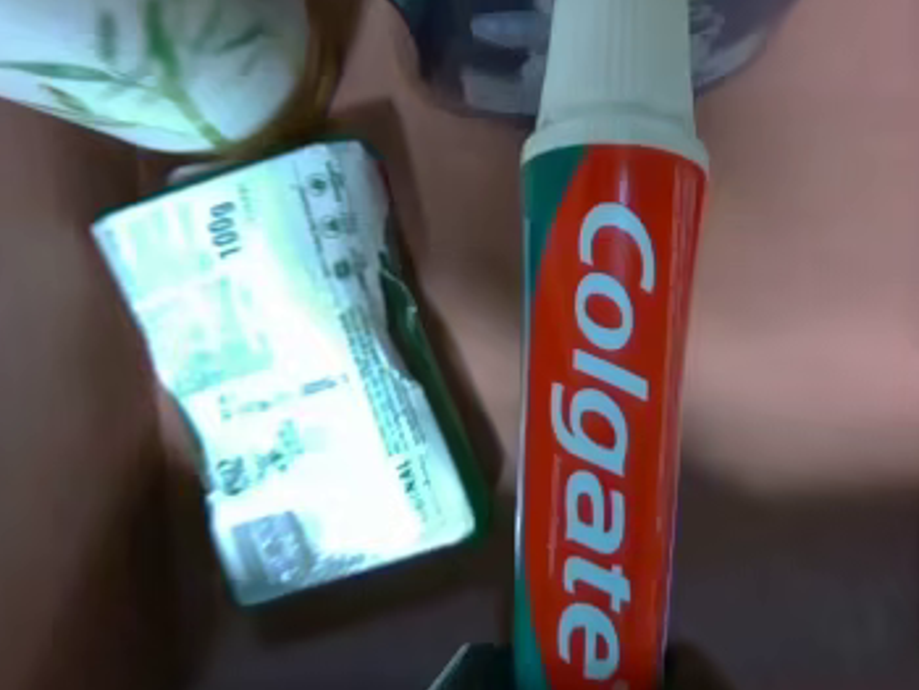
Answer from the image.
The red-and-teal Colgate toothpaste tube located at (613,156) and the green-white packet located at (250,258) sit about 11.3 cm from each other.
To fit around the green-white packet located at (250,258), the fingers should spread 5.0 cm.
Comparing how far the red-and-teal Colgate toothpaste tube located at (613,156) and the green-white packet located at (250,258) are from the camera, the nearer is the red-and-teal Colgate toothpaste tube.
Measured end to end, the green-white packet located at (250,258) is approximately 8.4 cm.
